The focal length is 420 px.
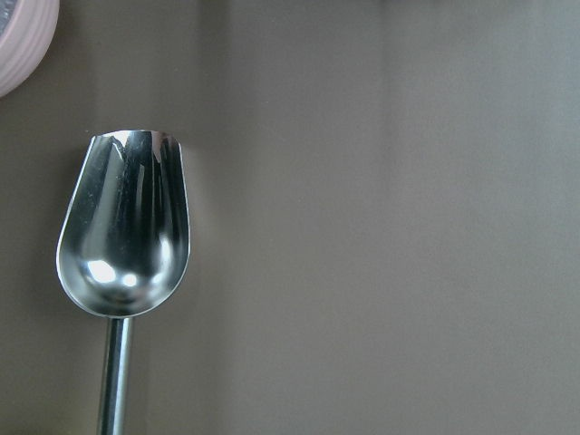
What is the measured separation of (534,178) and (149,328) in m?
0.345

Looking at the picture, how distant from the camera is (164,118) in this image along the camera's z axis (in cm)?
34.7

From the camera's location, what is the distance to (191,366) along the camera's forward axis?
35.2 centimetres

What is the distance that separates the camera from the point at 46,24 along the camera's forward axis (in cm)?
29.2

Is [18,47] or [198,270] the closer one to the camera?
[18,47]

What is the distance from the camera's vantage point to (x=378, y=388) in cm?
35.2

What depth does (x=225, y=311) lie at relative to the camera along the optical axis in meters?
0.351

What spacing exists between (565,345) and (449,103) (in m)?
0.225

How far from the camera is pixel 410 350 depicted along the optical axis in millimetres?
351

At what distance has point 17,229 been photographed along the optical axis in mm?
349

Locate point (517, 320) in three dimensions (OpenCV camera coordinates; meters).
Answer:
(0.190, 0.087, 0.350)

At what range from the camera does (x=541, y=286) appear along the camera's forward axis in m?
0.350

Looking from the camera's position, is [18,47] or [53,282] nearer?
[18,47]

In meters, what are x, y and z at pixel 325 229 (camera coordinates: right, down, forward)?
(0.029, 0.011, 0.349)

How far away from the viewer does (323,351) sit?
1.153ft

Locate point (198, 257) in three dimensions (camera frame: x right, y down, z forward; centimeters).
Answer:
(-7.8, 3.5, 35.0)

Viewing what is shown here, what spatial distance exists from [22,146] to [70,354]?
0.587ft

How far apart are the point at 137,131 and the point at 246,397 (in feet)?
0.775

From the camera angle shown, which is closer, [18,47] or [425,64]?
[18,47]

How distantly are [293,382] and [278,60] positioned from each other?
0.883ft

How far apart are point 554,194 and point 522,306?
97 mm
